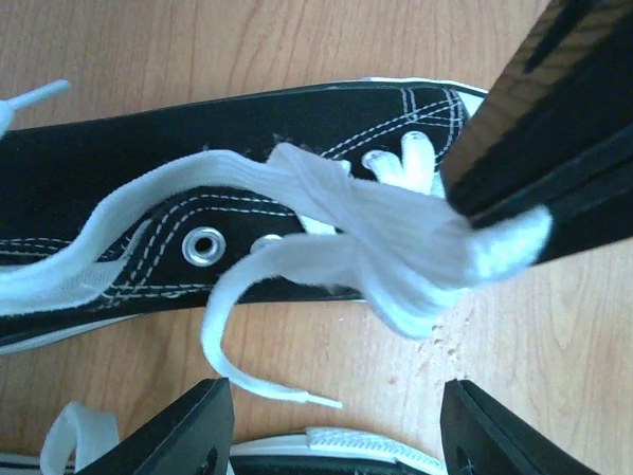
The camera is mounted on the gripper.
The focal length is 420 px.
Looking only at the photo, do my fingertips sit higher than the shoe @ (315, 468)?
Yes.

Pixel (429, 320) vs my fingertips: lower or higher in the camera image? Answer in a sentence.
In the camera image, pixel (429, 320) appears higher than the fingertips.

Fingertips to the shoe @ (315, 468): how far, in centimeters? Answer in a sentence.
Right now, the shoe @ (315, 468) is 5 centimeters from the gripper tips.

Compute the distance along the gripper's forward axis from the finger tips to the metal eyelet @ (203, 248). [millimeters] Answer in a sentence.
Depth-wise, along the approach, the metal eyelet @ (203, 248) lies in front of the fingers by 36 millimeters.

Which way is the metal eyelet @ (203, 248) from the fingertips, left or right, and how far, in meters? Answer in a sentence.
The left-right offset of the metal eyelet @ (203, 248) with respect to the end effector is 0.04 meters left.

